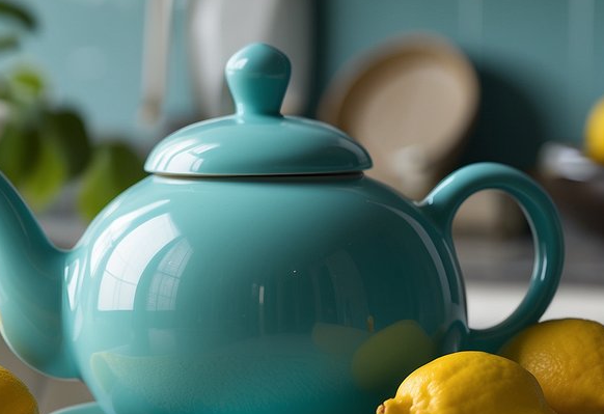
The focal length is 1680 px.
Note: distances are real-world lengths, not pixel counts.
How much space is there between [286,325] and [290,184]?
8 centimetres

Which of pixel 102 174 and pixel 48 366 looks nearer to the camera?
pixel 48 366

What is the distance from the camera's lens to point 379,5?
9.73ft

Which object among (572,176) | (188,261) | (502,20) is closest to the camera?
(188,261)

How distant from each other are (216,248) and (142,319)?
5cm

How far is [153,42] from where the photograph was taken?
3.00 metres

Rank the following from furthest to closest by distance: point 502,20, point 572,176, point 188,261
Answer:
point 502,20
point 572,176
point 188,261

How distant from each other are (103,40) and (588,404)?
94.4 inches

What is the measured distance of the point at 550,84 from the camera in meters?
2.88

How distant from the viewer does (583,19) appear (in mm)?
2849

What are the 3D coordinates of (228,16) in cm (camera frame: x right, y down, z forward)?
(-13, -34, 295)

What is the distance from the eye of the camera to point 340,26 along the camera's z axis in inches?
118

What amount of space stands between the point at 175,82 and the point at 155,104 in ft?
0.51

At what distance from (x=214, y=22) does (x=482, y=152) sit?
1.72 feet

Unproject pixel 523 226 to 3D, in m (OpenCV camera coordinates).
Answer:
(0.35, 0.03, 2.65)

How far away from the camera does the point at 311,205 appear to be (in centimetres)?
86

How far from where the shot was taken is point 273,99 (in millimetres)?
918

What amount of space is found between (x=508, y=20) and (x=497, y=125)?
0.60 feet

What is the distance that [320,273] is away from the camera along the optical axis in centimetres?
84

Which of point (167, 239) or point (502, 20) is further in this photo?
point (502, 20)

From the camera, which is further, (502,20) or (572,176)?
(502,20)

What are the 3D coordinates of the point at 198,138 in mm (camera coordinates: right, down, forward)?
(-55, -37, 894)

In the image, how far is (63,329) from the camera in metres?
0.91
